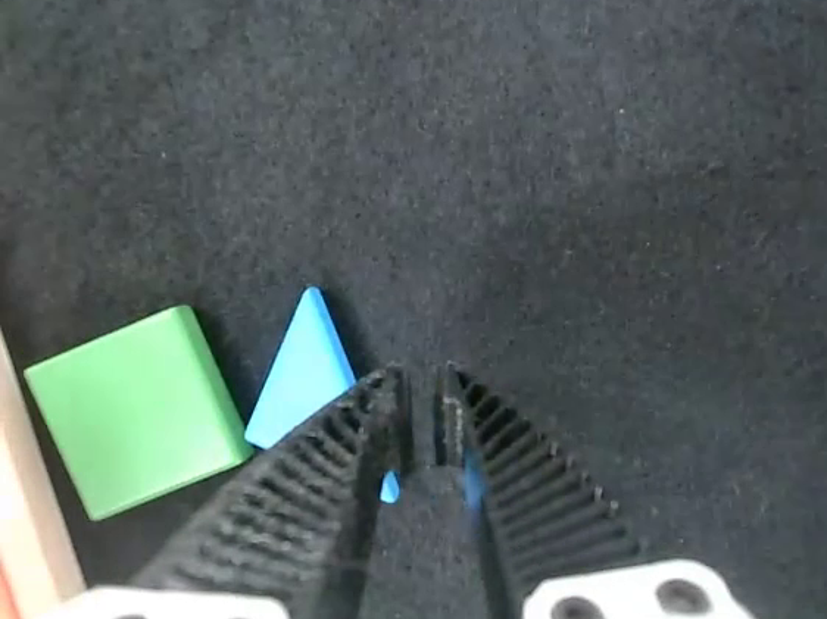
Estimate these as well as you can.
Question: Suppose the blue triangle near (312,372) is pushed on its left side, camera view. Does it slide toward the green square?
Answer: no

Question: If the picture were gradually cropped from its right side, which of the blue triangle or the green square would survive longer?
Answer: the green square

